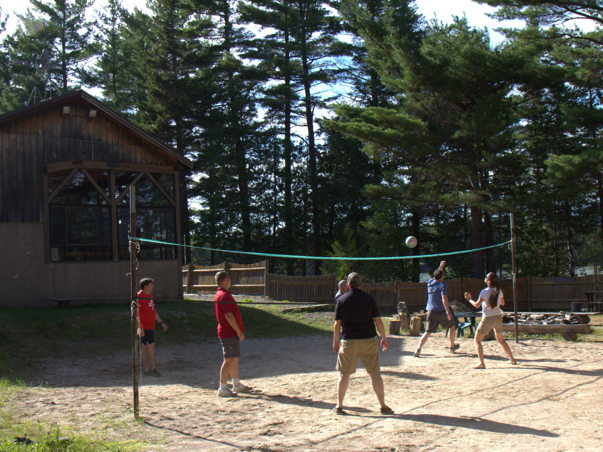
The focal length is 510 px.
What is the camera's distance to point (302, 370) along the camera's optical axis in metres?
9.20

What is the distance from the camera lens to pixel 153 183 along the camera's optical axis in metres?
17.0

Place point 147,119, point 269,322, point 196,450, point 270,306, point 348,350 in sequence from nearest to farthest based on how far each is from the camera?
point 196,450 → point 348,350 → point 269,322 → point 270,306 → point 147,119

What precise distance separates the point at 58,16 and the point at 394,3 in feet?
78.9

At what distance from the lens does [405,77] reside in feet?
72.3

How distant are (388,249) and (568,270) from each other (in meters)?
13.6

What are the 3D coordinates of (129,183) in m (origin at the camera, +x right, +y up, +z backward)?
(-5.66, 1.38, -16.80)

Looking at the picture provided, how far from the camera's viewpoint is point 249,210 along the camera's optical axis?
3518 cm

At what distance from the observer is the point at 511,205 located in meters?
21.2

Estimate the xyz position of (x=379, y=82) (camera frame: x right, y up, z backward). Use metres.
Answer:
(5.10, 9.37, -33.51)

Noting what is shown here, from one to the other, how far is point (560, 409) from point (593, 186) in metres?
18.3

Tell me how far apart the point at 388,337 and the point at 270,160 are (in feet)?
80.5

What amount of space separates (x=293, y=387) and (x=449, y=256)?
84.7 ft

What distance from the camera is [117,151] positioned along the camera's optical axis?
51.5ft

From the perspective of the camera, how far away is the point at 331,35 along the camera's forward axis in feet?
111

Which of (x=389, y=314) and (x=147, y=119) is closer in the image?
(x=389, y=314)

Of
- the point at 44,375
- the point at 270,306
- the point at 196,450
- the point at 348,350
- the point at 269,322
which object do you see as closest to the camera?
the point at 196,450

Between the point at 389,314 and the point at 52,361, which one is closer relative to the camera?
the point at 52,361

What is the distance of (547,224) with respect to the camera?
1246 inches

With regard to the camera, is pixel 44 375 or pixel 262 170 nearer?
pixel 44 375

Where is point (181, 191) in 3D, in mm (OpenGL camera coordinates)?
(-8039, 2323, -34197)

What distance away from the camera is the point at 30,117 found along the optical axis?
14.2 metres

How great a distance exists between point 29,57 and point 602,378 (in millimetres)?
39057
